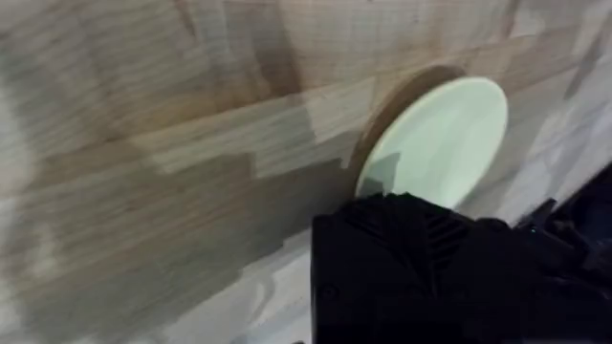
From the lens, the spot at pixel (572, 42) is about 29.4 cm away.
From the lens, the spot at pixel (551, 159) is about 44.5 cm away.
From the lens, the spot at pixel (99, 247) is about 12.0 cm away.
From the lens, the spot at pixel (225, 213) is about 14.8 cm away.
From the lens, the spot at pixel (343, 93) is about 15.7 cm away.
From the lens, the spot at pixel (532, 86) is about 28.7 cm away.
